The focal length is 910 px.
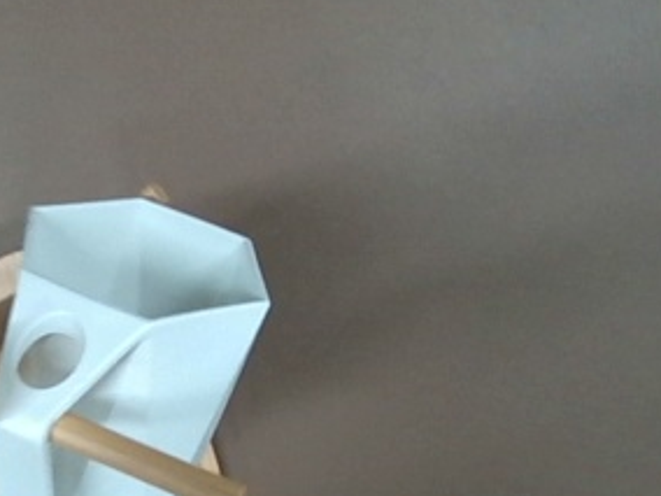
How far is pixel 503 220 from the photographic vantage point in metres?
0.55

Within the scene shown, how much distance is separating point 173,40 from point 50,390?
1.012ft

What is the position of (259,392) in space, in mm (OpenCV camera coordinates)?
(-42, 84, 520)

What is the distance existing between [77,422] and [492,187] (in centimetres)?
35.8

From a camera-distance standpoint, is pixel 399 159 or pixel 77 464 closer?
pixel 77 464

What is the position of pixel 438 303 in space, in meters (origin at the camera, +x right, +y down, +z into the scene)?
(0.062, 0.033, 0.541)

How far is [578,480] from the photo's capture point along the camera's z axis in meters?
0.56

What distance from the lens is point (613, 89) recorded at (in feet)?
1.84

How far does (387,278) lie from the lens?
534 millimetres

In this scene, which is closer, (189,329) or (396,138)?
(189,329)

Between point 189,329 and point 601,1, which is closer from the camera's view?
point 189,329

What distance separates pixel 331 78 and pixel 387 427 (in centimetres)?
20.5

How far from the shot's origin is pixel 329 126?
525mm

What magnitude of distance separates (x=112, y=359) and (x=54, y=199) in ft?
0.89

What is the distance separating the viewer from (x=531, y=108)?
55.0 centimetres

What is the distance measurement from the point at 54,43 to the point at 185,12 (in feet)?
0.24

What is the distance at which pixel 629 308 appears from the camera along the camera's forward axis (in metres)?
0.57

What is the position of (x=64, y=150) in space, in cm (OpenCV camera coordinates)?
(-14.8, -5.5, 49.3)

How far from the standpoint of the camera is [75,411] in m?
0.24

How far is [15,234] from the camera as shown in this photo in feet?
1.60
